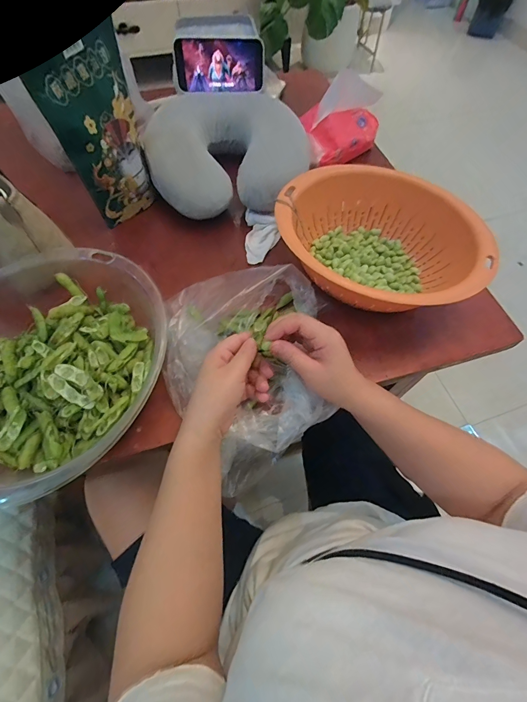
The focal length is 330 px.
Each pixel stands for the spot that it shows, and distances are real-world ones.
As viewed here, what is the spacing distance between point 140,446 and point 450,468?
0.34 metres

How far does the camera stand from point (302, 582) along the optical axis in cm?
24.0

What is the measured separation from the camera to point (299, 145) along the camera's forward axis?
54.0cm

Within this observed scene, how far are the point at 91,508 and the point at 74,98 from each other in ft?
1.77

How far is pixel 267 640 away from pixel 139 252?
1.649 feet

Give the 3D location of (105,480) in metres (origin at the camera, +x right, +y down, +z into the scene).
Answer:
(-0.228, 0.187, 0.479)

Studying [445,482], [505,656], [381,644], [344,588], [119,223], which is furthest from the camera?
[119,223]

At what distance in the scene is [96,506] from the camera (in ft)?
1.57

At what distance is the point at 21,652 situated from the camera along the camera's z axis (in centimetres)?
50.0

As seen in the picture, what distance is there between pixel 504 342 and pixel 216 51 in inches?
24.84

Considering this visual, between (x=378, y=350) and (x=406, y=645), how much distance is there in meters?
0.32

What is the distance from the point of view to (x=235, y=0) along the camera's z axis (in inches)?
59.33

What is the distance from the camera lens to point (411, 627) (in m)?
0.19

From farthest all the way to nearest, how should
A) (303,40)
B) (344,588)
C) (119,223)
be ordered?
(303,40), (119,223), (344,588)

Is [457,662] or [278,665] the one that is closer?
[457,662]

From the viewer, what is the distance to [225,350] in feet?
1.20

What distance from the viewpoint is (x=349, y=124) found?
582mm

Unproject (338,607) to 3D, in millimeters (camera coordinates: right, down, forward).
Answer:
(47, 161, 210)

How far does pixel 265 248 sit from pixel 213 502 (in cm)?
35.7

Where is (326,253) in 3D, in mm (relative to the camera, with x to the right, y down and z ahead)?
(92, -142, 485)

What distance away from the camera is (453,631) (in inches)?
6.98

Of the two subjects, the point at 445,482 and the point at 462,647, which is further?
the point at 445,482
